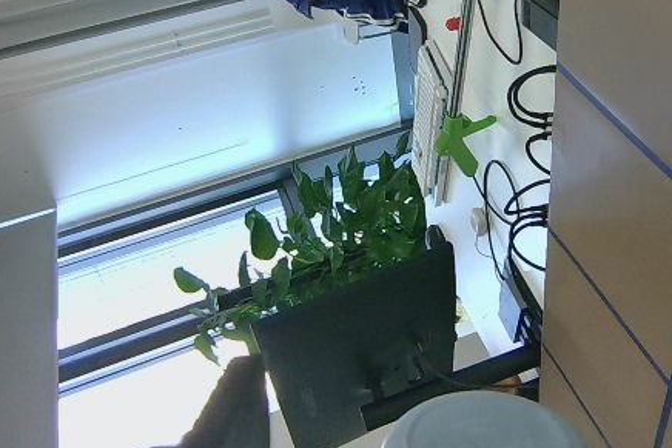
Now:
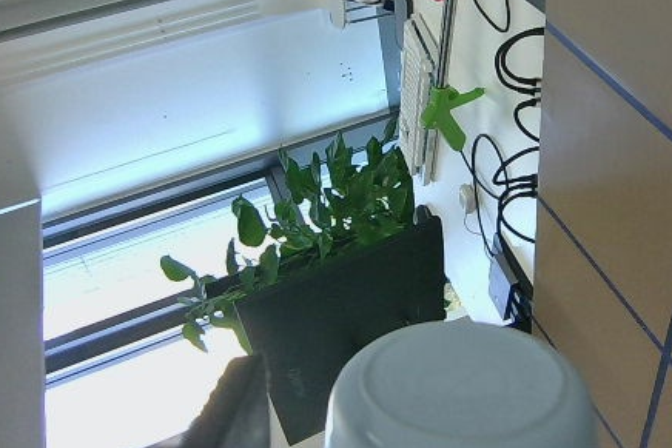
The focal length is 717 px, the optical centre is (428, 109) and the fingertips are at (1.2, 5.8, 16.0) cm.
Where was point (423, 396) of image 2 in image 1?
out of view
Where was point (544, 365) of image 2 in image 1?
[555, 436]
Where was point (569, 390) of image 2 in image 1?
out of view
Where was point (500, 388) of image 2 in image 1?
out of view
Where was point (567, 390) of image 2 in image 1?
out of view
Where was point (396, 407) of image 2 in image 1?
out of view
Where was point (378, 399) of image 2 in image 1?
out of view
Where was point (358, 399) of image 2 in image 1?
out of view
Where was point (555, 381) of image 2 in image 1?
out of view
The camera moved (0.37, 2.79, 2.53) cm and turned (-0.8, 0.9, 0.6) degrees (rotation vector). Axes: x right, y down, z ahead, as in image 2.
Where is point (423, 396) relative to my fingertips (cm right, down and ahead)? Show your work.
Same point in image 1: out of view, so can't triangulate
Estimated depth ~ 14.3 cm
Right of the camera = (x - centre x) * depth / focal length = (423 - 428) * 14.3 / 717 = -0.1 cm
Down from the camera = (y - centre y) * depth / focal length = (396 - 109) * 14.3 / 717 = 5.7 cm
Offset = (right, down, depth) - fingertips = (-0.1, 5.7, 14.3) - (1.2, 5.8, 16.0) = (-1.3, -0.1, -1.7) cm
Is that point where the fingertips would close? yes
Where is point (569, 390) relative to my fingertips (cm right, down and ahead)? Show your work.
Same point in image 1: out of view, so can't triangulate
Estimated depth ~ 14.5 cm
Right of the camera = (x - centre x) * depth / focal length = (569 - 428) * 14.5 / 717 = 2.9 cm
Down from the camera = (y - centre y) * depth / focal length = (390 - 109) * 14.5 / 717 = 5.7 cm
Offset = (right, down, depth) - fingertips = (2.9, 5.7, 14.5) - (1.2, 5.8, 16.0) = (1.7, -0.1, -1.5) cm
Is that point where the fingertips would close? yes
